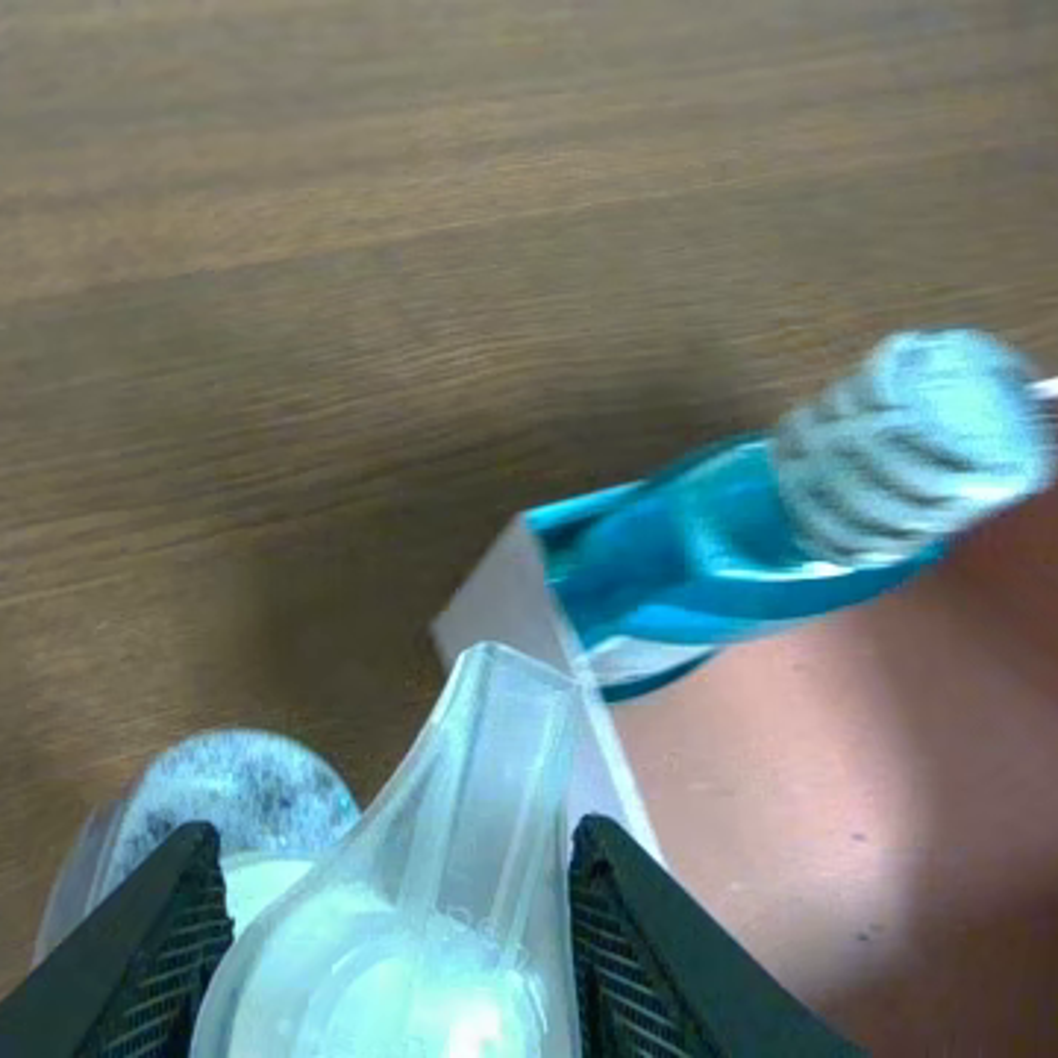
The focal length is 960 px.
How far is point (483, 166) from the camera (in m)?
0.38
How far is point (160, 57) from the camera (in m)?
0.37
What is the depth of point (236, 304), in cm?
33.6
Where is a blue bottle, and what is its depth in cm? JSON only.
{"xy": [797, 515], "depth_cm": 16.8}
